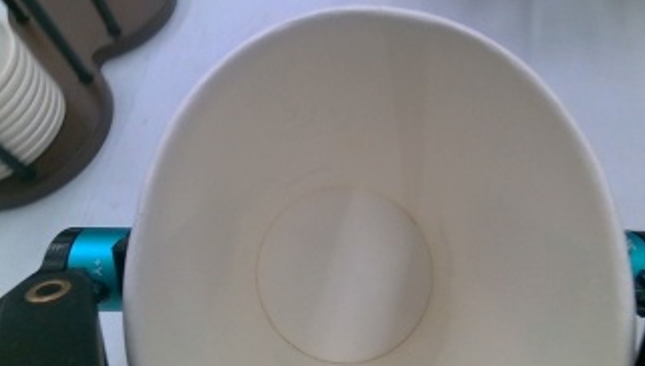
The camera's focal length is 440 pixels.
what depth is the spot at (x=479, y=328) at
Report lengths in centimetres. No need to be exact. 9 centimeters
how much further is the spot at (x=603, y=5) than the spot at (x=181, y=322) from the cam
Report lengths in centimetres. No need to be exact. 20 centimeters
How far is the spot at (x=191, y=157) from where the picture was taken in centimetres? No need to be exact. 9 centimeters
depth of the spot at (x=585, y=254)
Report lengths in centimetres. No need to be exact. 8 centimeters
